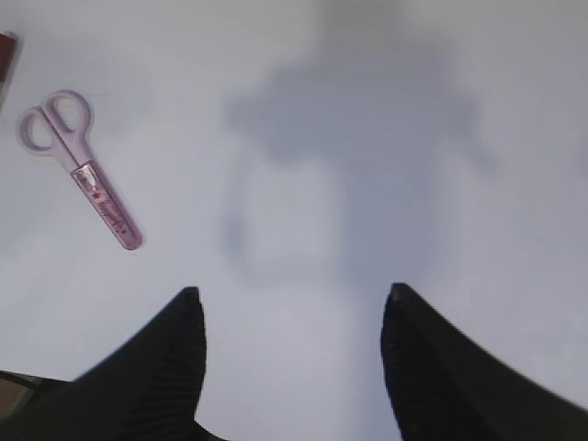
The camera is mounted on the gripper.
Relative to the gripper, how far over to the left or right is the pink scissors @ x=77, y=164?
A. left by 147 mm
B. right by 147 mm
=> A
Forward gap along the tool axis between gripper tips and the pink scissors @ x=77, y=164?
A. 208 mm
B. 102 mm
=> A
